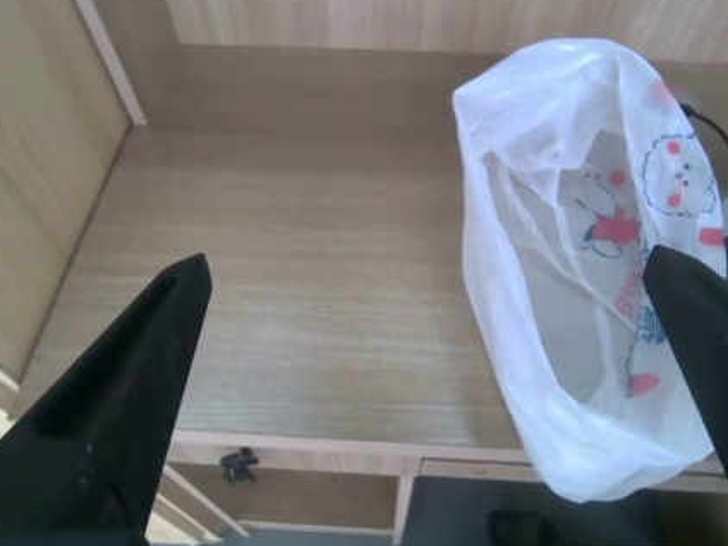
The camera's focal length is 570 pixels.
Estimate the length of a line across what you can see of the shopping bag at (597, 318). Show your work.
Real span ≈ 34.4 cm
Endpoints: (580, 40), (609, 501)
Apparent span = sqrt((609 - 580)^2 + (501 - 40)^2) = 462 px
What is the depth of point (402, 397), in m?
0.418
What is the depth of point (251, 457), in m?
0.443
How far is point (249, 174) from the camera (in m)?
0.538
